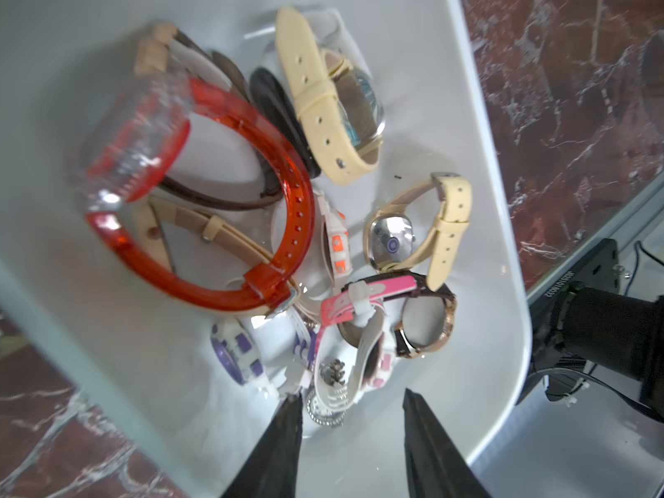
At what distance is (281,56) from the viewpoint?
0.099 m

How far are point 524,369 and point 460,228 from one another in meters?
0.100

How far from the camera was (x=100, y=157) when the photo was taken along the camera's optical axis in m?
0.071

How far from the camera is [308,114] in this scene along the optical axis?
97 millimetres

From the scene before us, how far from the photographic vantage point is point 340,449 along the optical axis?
16.9 centimetres

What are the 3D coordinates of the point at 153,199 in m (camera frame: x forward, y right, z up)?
(0.114, -0.069, 0.018)

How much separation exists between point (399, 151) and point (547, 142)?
16.7cm

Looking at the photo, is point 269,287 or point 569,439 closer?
point 269,287

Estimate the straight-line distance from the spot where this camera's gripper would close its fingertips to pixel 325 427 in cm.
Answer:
10.3

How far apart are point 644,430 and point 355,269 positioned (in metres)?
0.591

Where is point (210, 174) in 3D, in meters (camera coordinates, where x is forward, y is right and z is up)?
(0.134, -0.056, 0.032)

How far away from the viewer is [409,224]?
0.586ft

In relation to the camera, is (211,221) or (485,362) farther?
(485,362)

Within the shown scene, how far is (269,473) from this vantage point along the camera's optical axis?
64mm

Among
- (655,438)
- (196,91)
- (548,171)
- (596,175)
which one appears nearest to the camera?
(196,91)

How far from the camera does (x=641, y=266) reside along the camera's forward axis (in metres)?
0.331

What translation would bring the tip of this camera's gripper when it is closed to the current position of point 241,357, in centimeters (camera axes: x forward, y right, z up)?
(2.9, -4.6, 0.6)

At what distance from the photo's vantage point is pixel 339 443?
0.172m

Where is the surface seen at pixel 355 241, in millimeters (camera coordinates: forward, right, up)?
(171, 15, 4)

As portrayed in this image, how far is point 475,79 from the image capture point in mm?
112

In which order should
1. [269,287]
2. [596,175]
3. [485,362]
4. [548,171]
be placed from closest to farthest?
[269,287] < [485,362] < [548,171] < [596,175]

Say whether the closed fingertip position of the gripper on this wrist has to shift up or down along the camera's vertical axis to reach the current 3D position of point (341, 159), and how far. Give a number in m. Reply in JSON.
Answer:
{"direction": "up", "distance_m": 0.080}

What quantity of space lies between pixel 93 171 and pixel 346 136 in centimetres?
6.9

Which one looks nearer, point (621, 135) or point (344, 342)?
point (344, 342)

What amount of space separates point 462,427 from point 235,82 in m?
0.208

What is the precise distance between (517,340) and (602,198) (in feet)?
0.781

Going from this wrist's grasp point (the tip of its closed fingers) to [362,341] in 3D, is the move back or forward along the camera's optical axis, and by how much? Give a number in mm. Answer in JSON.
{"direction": "forward", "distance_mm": 50}
